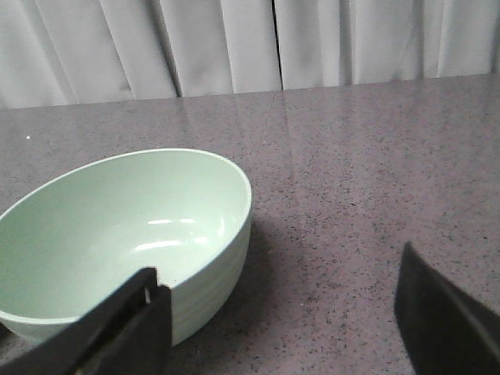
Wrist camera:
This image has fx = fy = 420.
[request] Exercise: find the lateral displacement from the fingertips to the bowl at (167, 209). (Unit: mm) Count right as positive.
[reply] -105
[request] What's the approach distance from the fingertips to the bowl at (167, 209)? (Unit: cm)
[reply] 27
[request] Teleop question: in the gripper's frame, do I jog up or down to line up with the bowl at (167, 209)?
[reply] down
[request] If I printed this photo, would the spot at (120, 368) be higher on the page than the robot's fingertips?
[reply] no
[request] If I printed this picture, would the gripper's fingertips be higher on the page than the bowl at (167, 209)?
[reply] no
